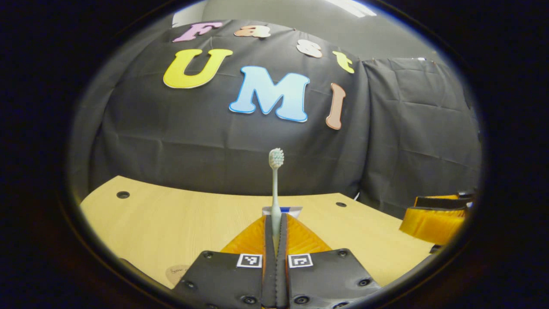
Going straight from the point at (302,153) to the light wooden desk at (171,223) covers 728 millimeters.
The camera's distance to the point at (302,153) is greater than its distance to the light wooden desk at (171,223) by 535 millimeters.
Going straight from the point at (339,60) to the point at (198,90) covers 1232 millimeters.
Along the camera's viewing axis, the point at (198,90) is 548 millimeters out.
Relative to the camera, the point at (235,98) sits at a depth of 634 millimeters.
